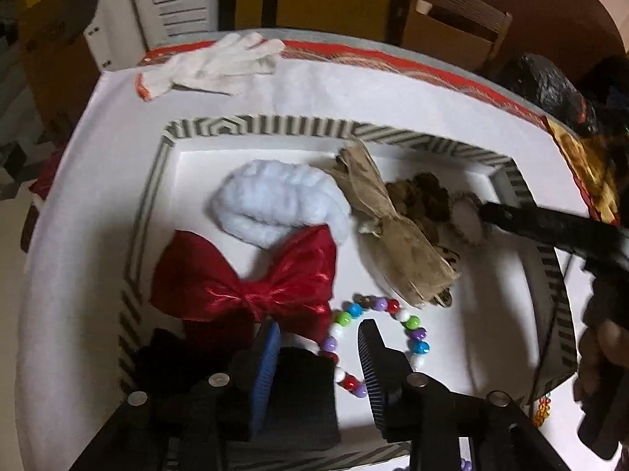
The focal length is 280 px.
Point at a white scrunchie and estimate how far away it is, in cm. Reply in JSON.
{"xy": [265, 200], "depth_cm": 15.3}
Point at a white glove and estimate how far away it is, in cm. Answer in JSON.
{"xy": [215, 68], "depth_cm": 25.0}
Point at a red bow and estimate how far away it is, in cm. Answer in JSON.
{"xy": [195, 286], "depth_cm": 13.2}
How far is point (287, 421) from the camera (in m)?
0.116
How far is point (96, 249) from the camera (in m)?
0.159
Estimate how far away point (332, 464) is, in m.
0.109
